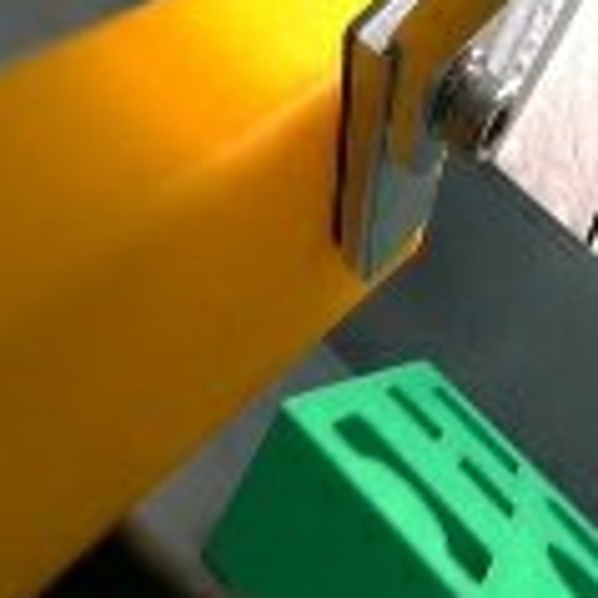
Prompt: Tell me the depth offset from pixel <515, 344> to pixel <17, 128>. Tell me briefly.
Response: Approximately -0.419 m.

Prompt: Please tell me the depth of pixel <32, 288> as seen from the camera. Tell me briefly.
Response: About 0.095 m.

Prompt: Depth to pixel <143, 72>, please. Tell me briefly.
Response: Somewhere near 0.119 m.

